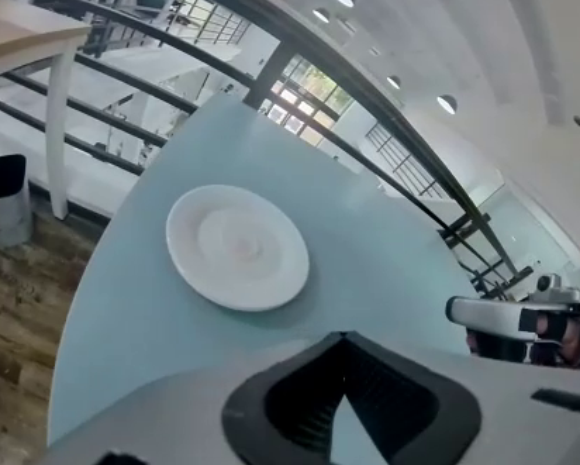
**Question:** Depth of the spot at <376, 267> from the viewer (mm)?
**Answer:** 370

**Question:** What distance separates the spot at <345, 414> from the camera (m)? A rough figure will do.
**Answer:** 0.16

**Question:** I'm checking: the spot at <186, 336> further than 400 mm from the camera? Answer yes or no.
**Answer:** no

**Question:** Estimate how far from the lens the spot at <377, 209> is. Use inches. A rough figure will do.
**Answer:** 23

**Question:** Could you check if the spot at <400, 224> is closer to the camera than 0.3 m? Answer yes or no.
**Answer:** no

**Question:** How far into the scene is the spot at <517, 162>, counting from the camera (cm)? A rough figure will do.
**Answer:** 267

